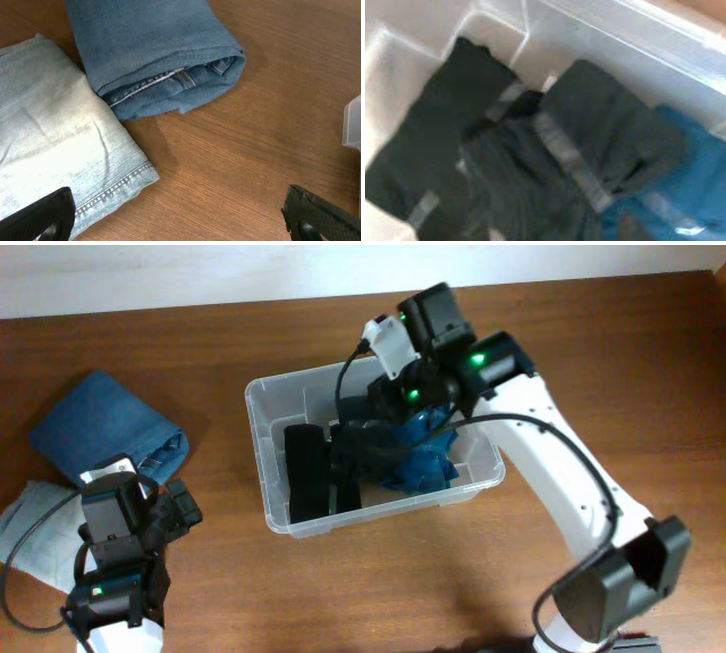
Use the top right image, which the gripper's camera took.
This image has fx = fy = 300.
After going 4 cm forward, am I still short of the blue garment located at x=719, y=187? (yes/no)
Yes
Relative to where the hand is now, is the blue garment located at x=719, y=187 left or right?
Right
